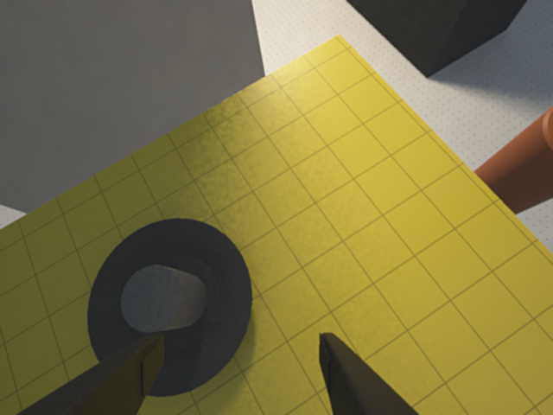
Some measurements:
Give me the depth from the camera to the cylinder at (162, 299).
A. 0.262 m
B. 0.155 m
A
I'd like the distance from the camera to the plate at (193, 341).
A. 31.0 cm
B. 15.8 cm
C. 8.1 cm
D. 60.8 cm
A
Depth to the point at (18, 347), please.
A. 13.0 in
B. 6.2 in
A
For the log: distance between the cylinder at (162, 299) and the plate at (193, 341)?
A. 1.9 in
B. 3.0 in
B
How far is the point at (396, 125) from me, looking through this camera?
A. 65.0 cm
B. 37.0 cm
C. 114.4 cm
B
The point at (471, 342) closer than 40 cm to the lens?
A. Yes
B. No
A
